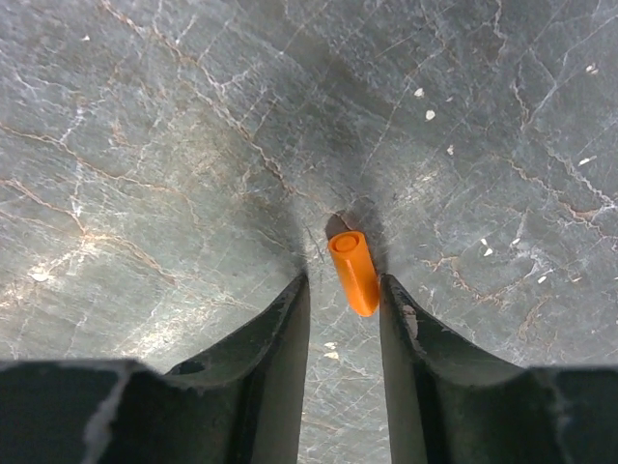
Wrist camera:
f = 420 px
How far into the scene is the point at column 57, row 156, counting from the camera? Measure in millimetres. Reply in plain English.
Somewhere near 116 mm.
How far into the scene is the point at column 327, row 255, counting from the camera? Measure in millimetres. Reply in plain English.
Somewhere near 142 mm.
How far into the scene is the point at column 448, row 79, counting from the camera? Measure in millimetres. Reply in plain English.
Somewhere near 106 mm.
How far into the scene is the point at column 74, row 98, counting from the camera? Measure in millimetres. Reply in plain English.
Somewhere near 106 mm.
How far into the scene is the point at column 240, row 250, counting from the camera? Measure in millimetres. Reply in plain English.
Somewhere near 139 mm.
